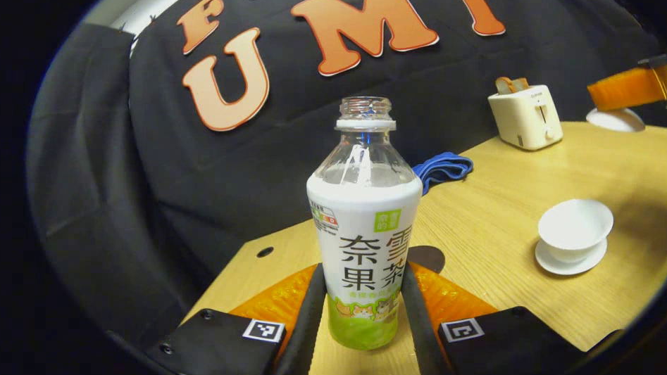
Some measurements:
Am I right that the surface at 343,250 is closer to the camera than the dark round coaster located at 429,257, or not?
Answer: Yes.
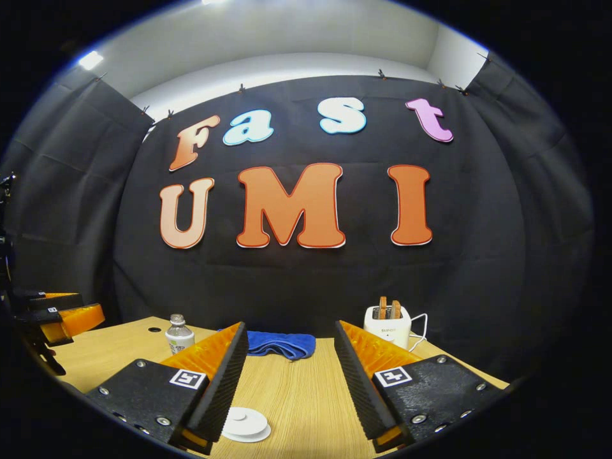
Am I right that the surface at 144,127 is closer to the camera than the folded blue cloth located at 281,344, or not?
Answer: No.
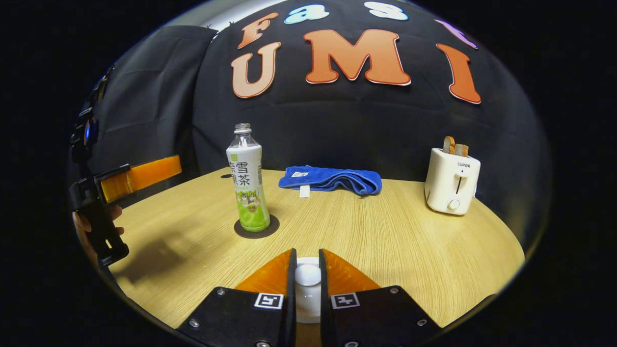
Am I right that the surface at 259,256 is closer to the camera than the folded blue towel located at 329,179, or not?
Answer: Yes.
